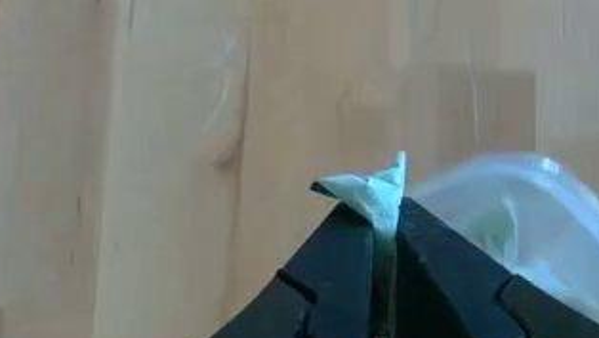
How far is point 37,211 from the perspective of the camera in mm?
206

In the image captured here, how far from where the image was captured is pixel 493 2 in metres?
0.18

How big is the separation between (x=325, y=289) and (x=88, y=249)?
14.8 cm

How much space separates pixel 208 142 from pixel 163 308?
0.173 ft

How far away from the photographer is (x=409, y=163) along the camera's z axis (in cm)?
18.4

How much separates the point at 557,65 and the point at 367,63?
5.6cm

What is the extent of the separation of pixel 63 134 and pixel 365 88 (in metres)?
0.10

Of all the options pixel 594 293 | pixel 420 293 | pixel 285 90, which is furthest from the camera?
pixel 285 90

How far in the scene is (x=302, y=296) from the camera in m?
0.07

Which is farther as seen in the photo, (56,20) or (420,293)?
(56,20)

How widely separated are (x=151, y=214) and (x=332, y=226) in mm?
117

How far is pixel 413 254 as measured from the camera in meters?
0.09

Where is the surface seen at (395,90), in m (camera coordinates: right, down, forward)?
(0.029, -0.024, 0.186)

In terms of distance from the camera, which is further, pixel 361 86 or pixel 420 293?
pixel 361 86

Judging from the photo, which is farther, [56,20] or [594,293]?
[56,20]

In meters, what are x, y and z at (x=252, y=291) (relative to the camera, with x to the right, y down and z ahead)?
(-0.014, 0.036, 0.191)

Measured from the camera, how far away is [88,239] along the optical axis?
0.20m

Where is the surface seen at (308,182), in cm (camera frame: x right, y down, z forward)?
(0.3, 0.4, 19.0)

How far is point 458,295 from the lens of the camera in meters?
0.07

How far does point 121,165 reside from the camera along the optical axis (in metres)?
0.20

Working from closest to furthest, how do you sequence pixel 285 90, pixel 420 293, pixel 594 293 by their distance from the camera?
pixel 420 293, pixel 594 293, pixel 285 90

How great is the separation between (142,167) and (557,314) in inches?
6.10

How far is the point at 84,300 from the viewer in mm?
202
